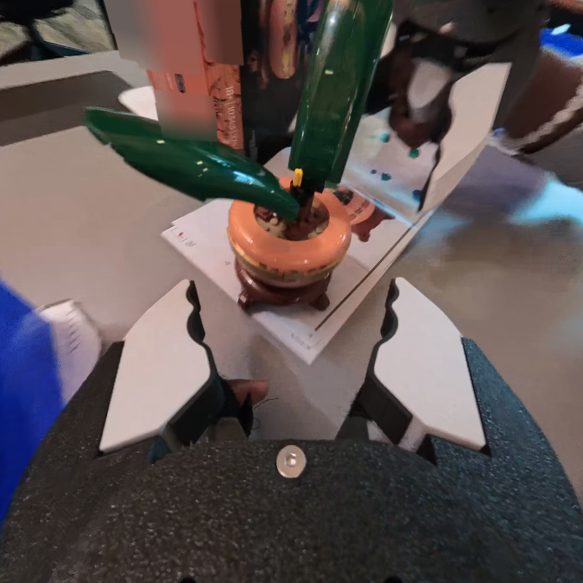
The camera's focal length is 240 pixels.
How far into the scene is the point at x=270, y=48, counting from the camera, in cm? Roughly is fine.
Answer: The depth is 21 cm.
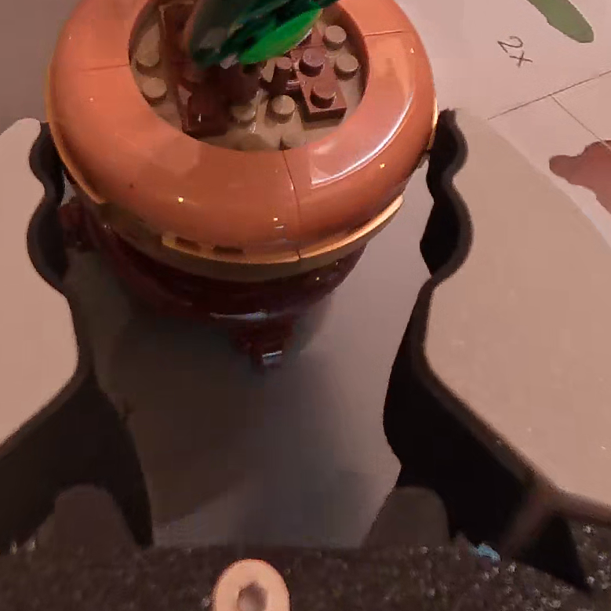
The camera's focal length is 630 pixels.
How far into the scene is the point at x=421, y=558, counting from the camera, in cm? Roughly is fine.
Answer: The depth is 6 cm.
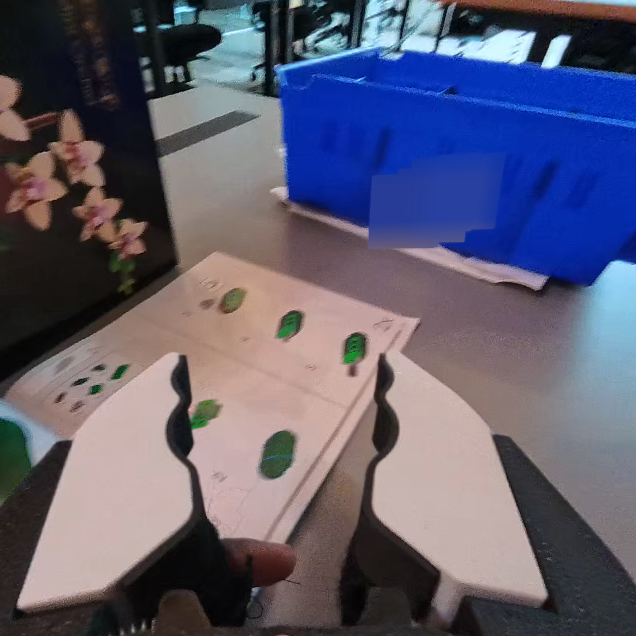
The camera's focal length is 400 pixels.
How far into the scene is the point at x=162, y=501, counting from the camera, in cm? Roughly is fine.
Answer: The depth is 7 cm.
